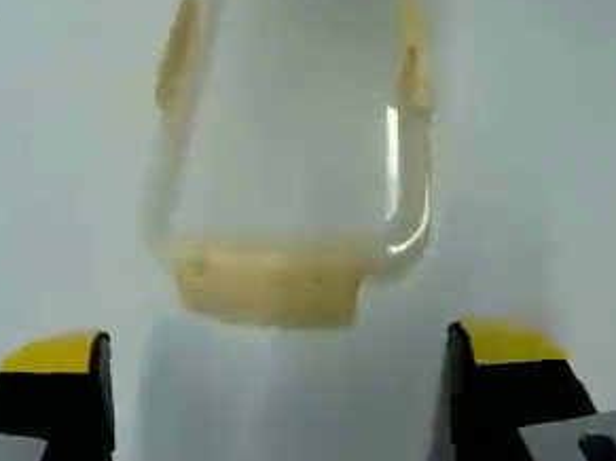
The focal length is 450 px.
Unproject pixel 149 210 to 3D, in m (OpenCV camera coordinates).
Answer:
(-0.066, -0.007, 0.180)

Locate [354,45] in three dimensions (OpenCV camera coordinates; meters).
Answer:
(0.022, -0.082, 0.188)

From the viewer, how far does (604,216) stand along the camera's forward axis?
0.471 feet

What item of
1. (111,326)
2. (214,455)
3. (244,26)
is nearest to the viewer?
(214,455)

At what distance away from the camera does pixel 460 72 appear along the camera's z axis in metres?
0.174

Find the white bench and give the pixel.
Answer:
(610, 102)

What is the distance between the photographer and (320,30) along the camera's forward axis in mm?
194

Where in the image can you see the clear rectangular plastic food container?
(291, 115)

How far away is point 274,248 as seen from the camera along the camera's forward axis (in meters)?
0.165

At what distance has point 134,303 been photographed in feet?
0.553

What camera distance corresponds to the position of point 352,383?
0.477ft

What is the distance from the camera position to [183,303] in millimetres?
165

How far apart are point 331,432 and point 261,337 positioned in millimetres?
42

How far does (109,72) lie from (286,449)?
0.199 meters

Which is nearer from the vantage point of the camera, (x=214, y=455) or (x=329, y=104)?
(x=214, y=455)

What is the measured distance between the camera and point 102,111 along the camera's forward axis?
20.4 centimetres

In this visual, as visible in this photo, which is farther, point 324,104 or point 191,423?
point 324,104

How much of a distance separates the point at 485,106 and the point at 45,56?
253 mm

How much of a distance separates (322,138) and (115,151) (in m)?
0.097
